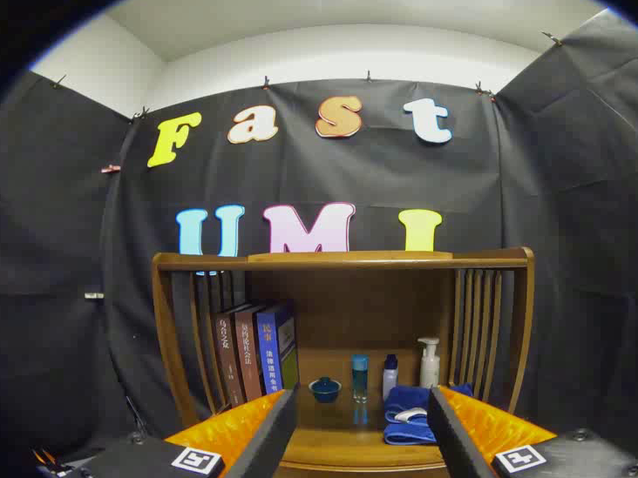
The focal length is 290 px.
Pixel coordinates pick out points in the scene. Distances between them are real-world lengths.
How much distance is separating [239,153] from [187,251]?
0.510m

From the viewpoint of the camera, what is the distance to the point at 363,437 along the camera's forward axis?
1.467ft

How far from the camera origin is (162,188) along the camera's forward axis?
1.174 metres

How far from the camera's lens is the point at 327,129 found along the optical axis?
3.609ft

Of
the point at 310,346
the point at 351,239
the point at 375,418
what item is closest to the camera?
the point at 375,418

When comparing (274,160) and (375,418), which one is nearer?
(375,418)

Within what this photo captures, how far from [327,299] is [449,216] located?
604 mm

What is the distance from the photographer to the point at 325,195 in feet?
3.475

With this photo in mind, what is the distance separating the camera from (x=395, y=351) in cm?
67.9

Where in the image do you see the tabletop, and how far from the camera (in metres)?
(339, 442), 0.433 metres

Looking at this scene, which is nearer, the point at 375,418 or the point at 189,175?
the point at 375,418

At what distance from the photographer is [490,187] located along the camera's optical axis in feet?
3.226

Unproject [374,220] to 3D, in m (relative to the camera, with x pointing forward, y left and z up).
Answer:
(1.027, -0.199, 0.079)

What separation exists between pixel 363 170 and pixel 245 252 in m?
0.570

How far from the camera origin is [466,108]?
1.038 metres

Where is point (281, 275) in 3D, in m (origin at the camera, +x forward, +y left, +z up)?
(0.766, 0.102, -0.111)

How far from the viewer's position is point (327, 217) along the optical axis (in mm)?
1049

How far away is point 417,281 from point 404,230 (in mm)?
358
